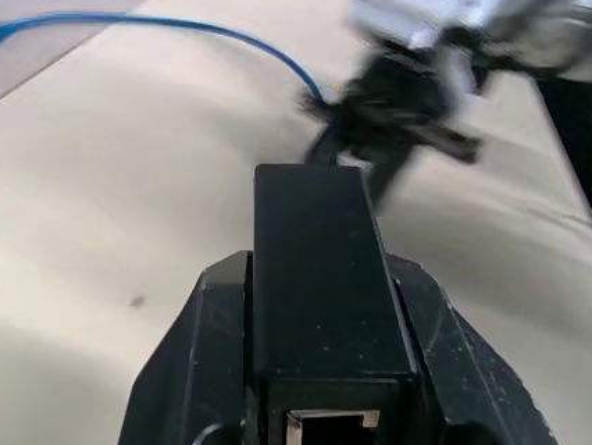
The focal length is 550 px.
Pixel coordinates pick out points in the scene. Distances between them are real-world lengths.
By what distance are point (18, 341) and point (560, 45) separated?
31.8 centimetres

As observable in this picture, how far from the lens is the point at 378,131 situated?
0.303 metres

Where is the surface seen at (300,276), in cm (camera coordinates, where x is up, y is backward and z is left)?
(-0.7, -7.0, -0.1)

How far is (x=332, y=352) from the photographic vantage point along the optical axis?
0.062 metres

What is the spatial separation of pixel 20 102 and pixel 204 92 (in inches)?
4.72

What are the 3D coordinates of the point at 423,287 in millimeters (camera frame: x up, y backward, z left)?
(-9, -75, -17)

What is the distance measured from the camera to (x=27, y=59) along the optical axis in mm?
325

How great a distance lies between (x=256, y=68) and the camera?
0.419 meters

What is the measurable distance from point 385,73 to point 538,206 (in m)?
0.202

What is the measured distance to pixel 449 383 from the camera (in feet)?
0.200

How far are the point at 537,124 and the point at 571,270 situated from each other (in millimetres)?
239

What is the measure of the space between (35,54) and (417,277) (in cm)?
33.0

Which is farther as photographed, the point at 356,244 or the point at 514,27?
the point at 514,27

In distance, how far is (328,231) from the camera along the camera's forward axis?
7.6 cm

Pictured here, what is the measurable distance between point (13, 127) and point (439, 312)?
0.265m

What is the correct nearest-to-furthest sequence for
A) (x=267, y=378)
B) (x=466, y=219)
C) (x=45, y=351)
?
(x=267, y=378), (x=45, y=351), (x=466, y=219)

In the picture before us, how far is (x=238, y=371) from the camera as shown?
60 mm

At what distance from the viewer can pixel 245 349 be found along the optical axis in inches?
2.54

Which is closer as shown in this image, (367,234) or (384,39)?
(367,234)

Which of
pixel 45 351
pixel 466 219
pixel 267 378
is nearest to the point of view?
pixel 267 378

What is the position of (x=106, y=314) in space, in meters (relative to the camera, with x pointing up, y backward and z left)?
(-0.036, -0.206, 0.073)

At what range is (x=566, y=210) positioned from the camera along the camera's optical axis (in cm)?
43.5
